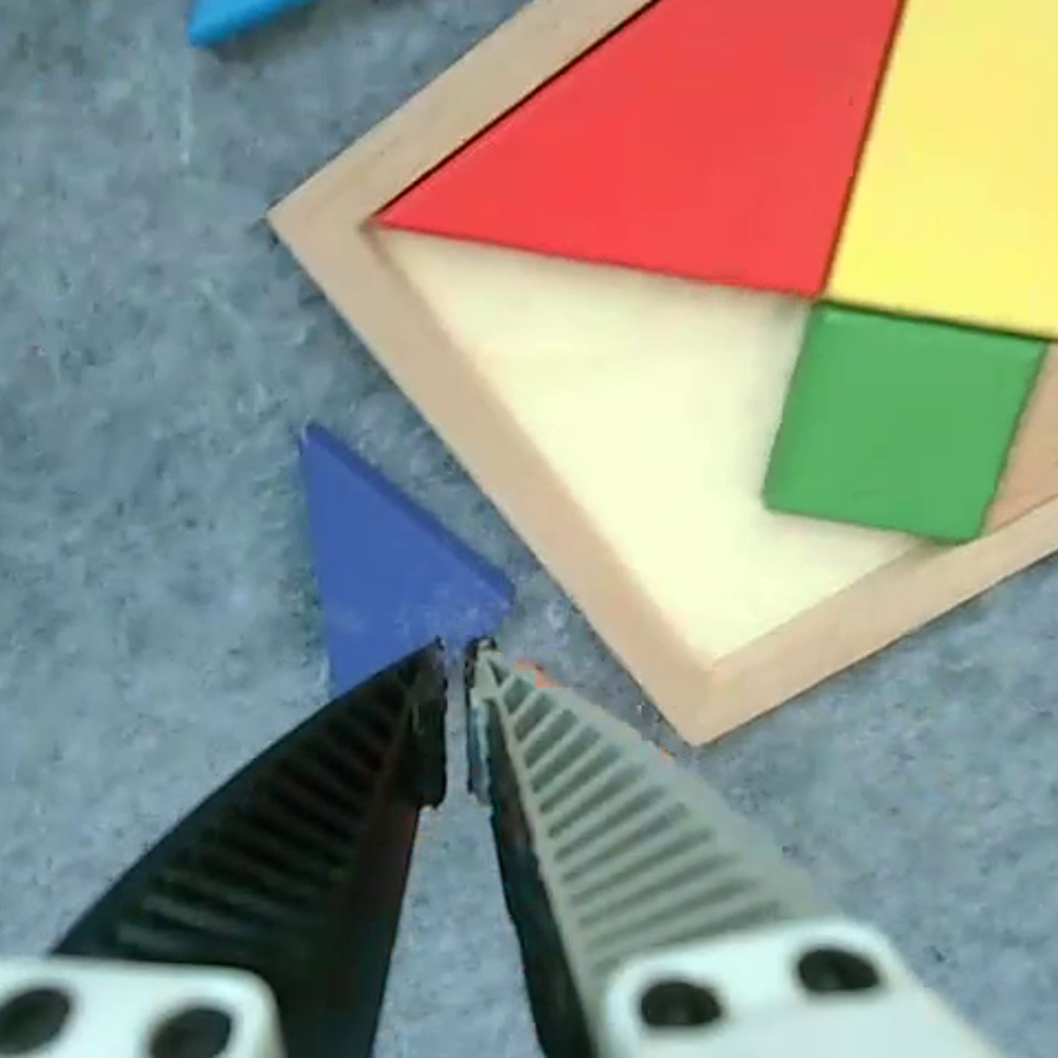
How wide is the green square from the gripper's point of view? 36 mm.
How far back from the lens is the yellow triangle near <1017, 208>? 147 mm.
